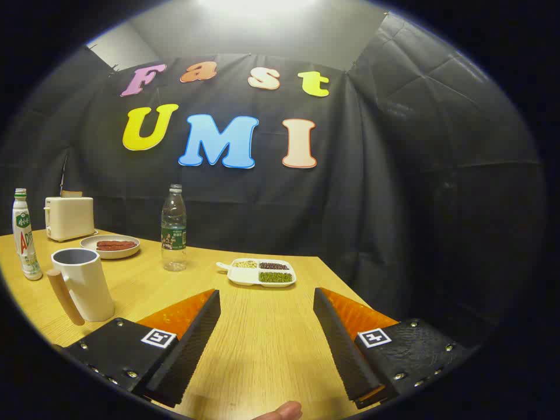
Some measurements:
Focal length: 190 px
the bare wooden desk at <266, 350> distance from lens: 16 centimetres
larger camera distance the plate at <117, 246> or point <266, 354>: the plate at <117, 246>
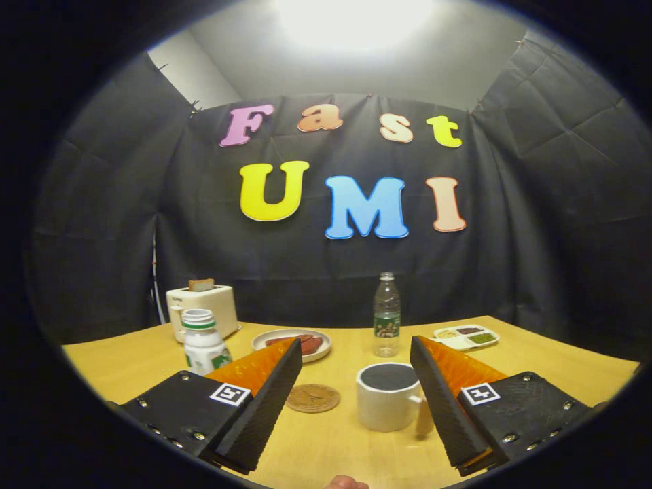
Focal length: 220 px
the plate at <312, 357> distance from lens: 41 centimetres
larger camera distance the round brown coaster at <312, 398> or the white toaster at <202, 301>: the white toaster
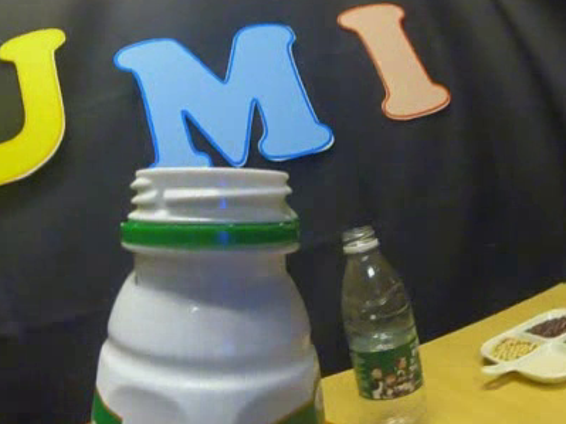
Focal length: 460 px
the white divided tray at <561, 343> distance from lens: 43 centimetres
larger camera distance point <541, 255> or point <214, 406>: point <541, 255>
